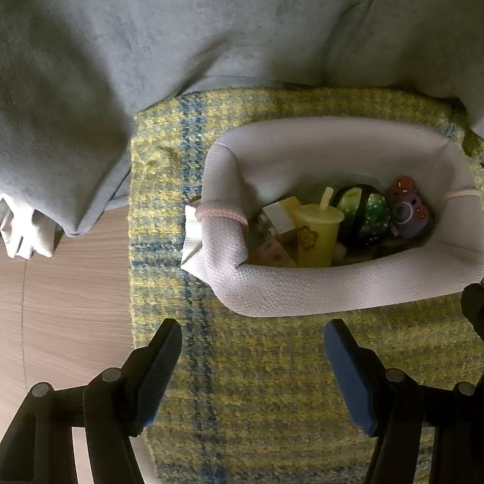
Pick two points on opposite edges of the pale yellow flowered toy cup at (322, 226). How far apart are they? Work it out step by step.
True size: about 3.6 cm
Endpoints: (297, 228), (338, 226)
Apparent size = sqrt((338 - 297)^2 + (228 - 226)^2) = 41 px
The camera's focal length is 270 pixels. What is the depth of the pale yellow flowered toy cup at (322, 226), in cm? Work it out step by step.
Depth = focal length * true size / apparent size = 270 * 3.6 / 41 = 23.7 cm
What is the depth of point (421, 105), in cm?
24.9
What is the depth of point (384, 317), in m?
0.250
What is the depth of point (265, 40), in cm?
17.7
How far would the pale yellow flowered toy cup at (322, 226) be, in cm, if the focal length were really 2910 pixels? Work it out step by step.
Depth = focal length * true size / apparent size = 2910 * 3.6 / 41 = 255.5 cm
